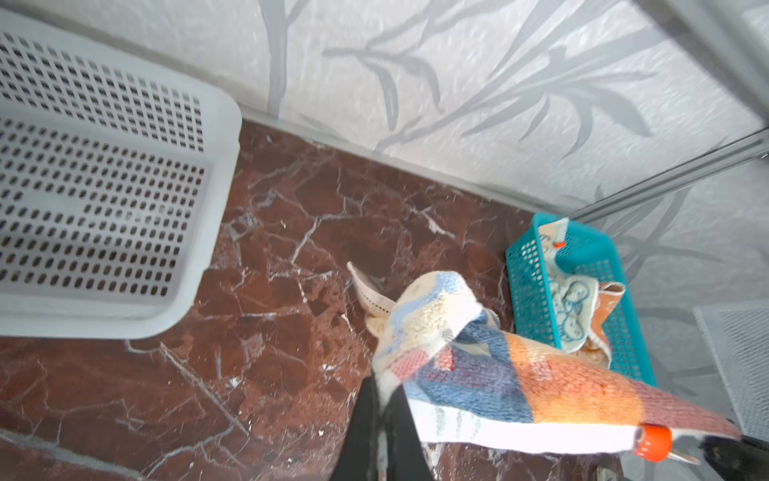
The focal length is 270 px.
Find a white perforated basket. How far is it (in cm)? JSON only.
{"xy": [104, 187], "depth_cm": 32.6}
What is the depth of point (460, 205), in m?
0.586
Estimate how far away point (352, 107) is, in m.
0.468
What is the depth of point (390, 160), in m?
0.559
